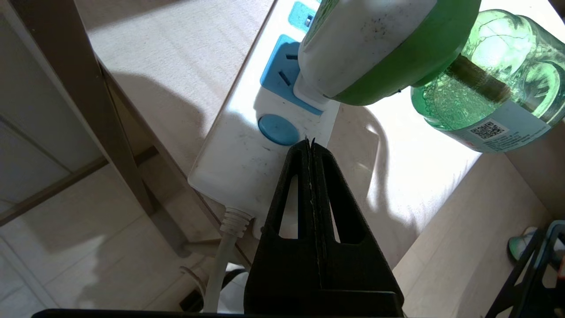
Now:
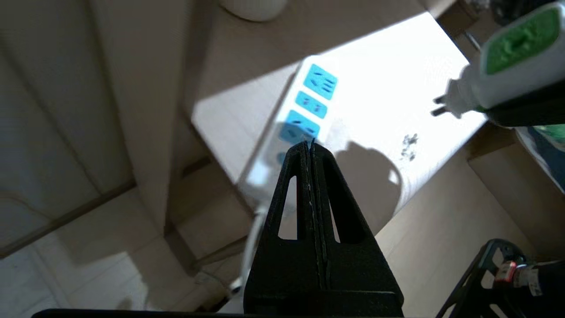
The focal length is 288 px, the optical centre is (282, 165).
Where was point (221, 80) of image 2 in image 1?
out of view
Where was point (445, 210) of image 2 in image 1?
hidden
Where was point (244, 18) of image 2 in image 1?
out of view
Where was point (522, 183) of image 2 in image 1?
[545, 142]
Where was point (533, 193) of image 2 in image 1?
[556, 153]
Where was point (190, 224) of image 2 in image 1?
[178, 201]
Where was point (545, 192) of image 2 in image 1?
out of view
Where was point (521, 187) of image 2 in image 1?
[543, 146]
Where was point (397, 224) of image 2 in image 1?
hidden
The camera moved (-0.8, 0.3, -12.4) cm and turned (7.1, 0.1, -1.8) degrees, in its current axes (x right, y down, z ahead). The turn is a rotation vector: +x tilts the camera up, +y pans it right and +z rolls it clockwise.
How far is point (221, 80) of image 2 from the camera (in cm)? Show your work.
In image 1: out of view, so can't triangulate
Estimated depth ≈ 31.3 cm
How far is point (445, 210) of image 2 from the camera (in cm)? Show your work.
In image 1: hidden, so can't triangulate
Estimated depth ≈ 140.2 cm
